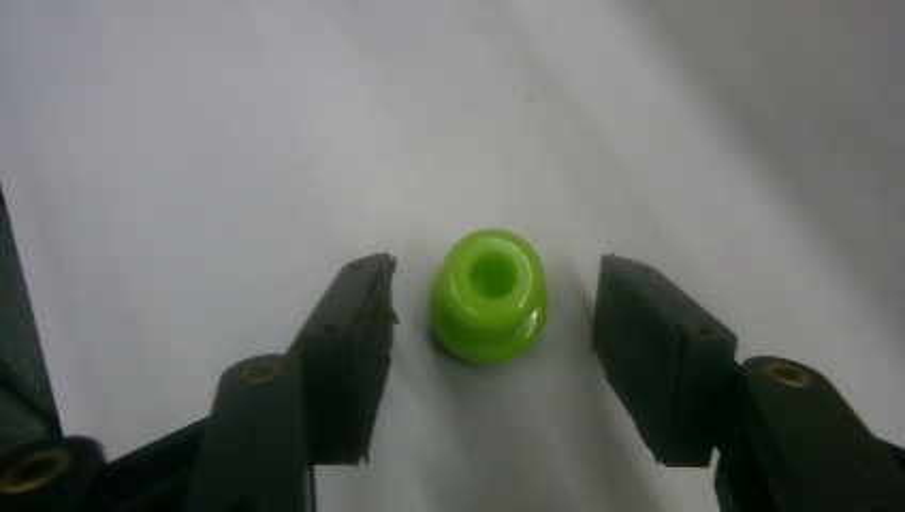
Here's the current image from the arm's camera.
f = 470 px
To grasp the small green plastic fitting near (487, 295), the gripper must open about 2.4 centimetres.
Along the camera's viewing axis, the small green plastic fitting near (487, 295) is 10.0 centimetres out.
